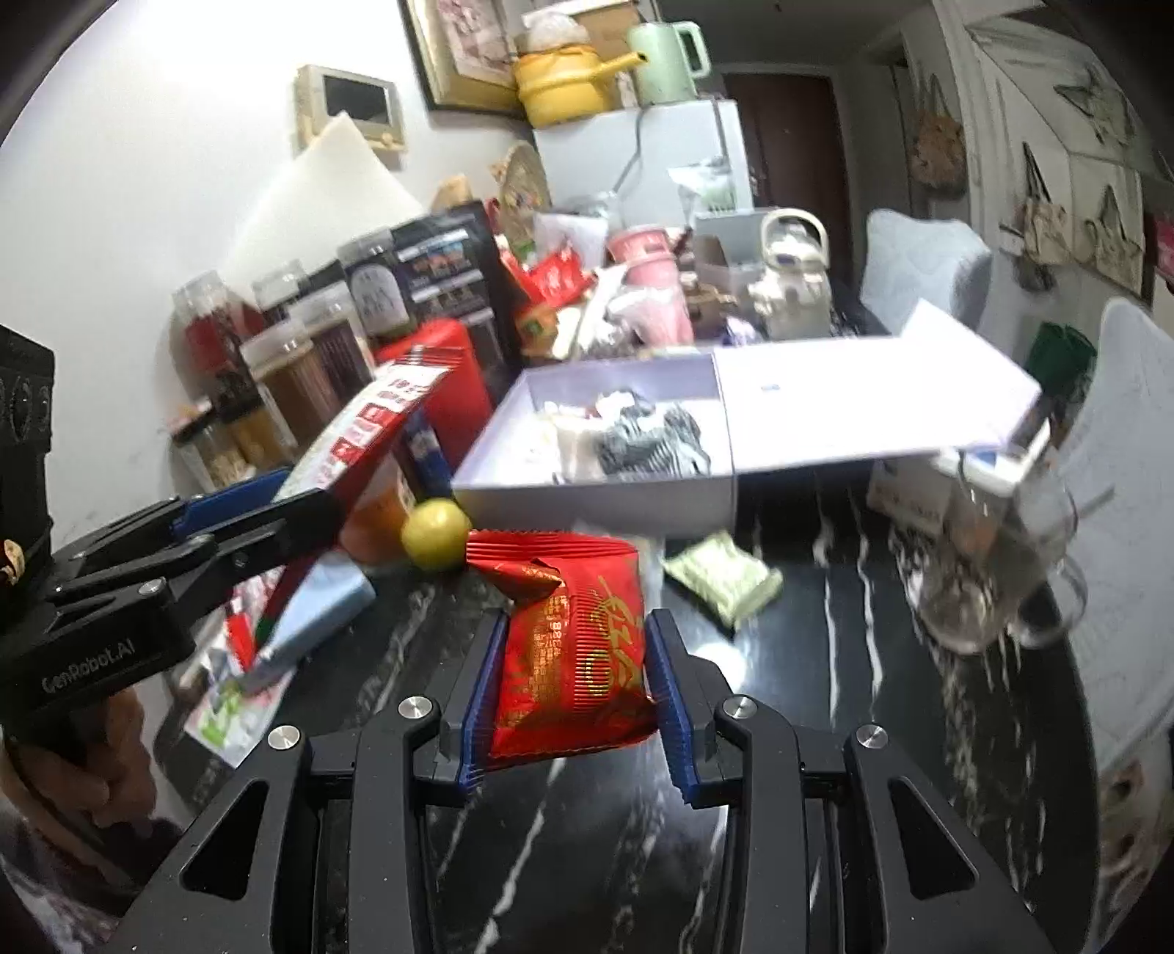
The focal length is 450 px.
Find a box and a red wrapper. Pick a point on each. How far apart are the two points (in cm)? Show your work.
Box: at (495, 488), depth ≈ 34.8 cm
Red wrapper: at (572, 693), depth ≈ 9.1 cm
Offset across the image ≈ 8.1 cm
Depth offset = 34.8 − 9.1 = 25.7 cm
Straight-line distance = √(offset across the image² + depth offset²) = √(8.1² + 25.7²) = 26.9 cm
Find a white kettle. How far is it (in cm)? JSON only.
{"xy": [792, 296], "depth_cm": 50.5}
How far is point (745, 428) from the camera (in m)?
0.330
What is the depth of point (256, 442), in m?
0.378
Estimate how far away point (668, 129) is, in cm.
79.3
